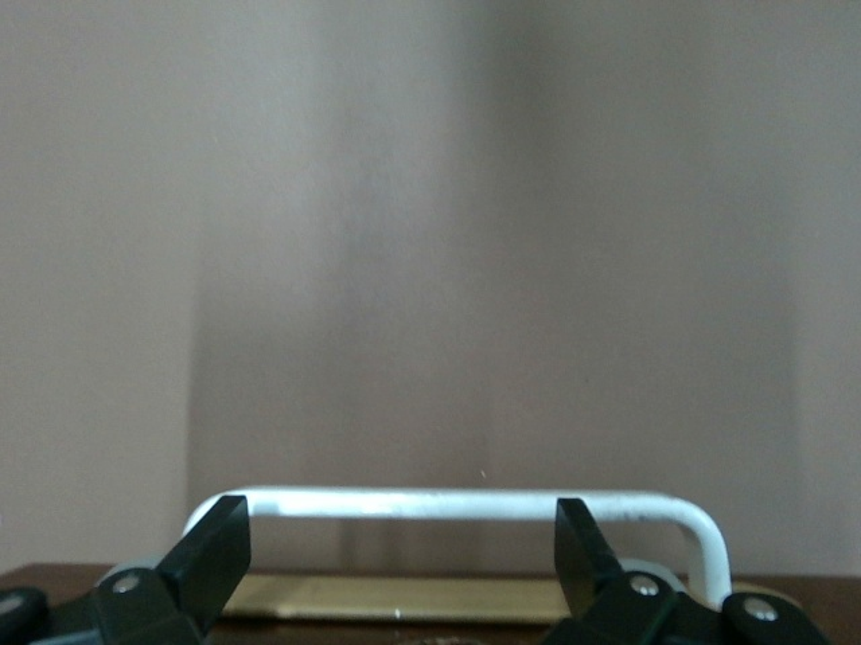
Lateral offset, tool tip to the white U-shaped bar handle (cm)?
11.9 cm to the right
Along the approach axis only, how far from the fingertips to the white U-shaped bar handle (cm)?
Around 3.7 cm
